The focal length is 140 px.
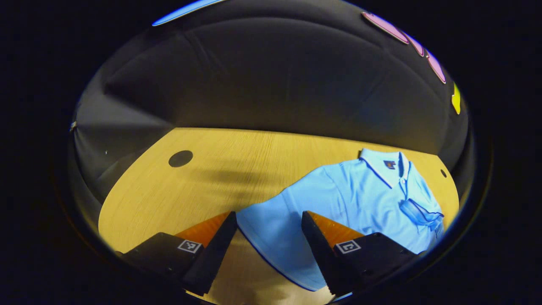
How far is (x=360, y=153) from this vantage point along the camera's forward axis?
234 mm

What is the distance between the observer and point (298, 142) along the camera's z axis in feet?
0.803

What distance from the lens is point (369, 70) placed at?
5.22 inches

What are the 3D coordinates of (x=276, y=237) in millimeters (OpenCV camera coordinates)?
(3, 98, 121)

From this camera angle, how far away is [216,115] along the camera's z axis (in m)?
0.244

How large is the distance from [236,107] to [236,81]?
5.8 centimetres

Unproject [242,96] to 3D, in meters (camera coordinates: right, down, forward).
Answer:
(-0.052, -0.112, 0.206)

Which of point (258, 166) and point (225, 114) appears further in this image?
point (225, 114)

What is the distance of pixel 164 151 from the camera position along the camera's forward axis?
20.6 cm

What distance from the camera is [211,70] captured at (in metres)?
0.160

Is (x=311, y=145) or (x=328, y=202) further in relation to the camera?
(x=311, y=145)

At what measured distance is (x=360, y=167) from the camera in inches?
8.03

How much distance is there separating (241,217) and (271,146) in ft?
0.457

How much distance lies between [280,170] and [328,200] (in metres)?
0.079

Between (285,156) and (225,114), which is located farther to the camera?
(225,114)

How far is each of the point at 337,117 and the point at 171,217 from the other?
311 millimetres

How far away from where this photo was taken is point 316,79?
169 mm

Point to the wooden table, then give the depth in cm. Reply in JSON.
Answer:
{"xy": [178, 199], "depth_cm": 13.3}

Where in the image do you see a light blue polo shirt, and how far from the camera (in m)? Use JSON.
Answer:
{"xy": [360, 199], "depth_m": 0.154}
